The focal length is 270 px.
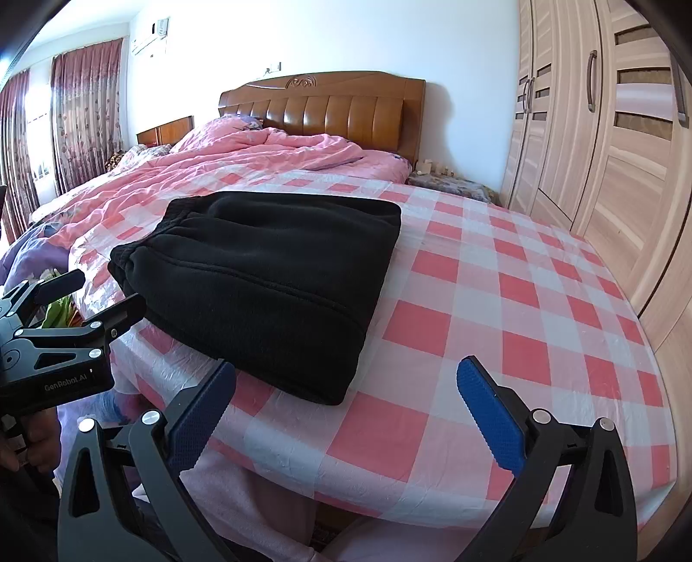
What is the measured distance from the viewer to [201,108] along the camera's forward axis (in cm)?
198.7

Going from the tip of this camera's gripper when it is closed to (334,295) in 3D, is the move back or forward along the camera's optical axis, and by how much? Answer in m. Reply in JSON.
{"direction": "forward", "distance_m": 0.059}

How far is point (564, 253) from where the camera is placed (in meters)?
0.38

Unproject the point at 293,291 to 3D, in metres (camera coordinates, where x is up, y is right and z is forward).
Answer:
(-0.002, -0.037, 0.180)

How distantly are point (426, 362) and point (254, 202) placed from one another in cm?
26.5

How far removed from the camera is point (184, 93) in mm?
1927

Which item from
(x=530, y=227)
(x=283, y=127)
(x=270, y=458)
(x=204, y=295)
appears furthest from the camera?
(x=283, y=127)

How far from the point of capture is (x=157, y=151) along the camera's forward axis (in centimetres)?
220.1

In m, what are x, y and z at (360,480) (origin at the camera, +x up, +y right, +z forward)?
(-0.122, 0.008, 0.137)

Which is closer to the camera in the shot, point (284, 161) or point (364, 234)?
point (364, 234)

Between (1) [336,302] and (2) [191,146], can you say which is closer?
(1) [336,302]

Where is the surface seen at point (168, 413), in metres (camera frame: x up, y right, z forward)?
(-0.040, -0.057, 0.064)

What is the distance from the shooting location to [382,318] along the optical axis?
0.25 meters

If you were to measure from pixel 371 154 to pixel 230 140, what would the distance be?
2.681 ft

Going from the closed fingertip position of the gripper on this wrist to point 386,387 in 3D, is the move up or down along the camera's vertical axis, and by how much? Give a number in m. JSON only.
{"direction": "down", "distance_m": 0.039}

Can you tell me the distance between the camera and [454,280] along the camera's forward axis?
0.30 metres

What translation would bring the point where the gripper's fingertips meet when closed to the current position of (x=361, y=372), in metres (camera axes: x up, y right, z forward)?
(-0.030, 0.010, 0.073)

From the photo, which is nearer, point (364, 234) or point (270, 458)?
point (270, 458)

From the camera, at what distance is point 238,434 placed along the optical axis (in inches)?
6.31

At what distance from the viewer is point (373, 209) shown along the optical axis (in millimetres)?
356

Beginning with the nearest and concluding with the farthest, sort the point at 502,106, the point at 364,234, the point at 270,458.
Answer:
the point at 270,458
the point at 364,234
the point at 502,106

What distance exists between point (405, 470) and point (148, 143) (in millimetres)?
4119

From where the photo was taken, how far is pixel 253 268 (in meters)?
0.19

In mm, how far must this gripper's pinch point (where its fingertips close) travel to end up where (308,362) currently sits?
36

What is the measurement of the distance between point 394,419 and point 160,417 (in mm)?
152

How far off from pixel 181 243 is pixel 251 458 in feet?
0.68

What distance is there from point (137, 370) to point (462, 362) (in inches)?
11.59
